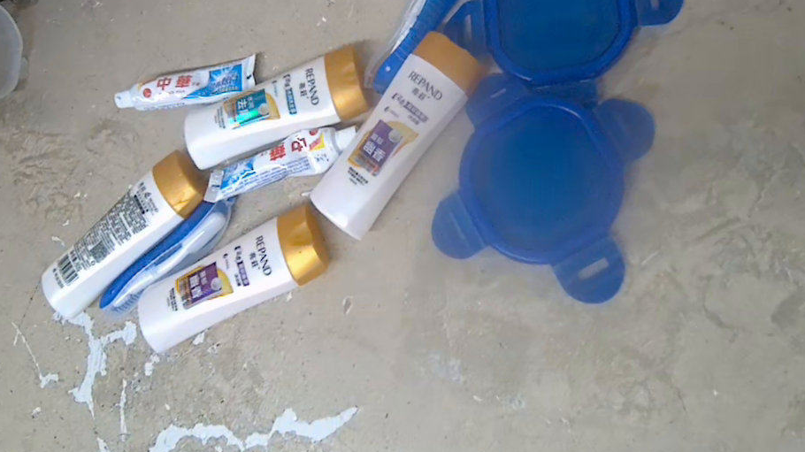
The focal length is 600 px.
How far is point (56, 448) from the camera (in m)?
0.386
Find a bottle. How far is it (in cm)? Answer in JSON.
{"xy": [424, 99], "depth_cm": 33.8}
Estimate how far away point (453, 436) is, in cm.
31.4
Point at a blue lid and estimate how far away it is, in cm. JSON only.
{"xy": [565, 7], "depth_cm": 34.5}
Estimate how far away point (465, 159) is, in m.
0.334
